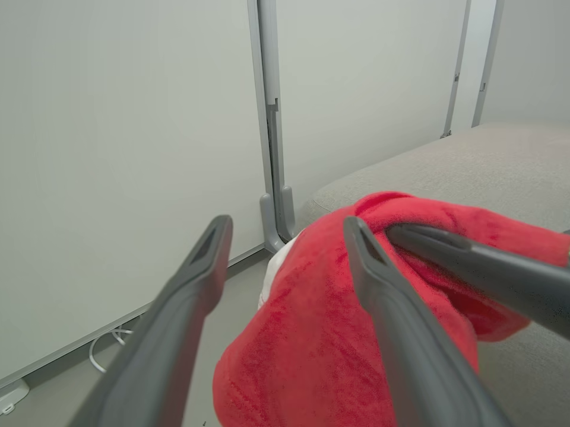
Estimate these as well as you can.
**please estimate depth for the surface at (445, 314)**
9.6 centimeters

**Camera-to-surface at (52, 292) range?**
59.3 centimeters

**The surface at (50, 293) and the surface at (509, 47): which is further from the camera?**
the surface at (509, 47)

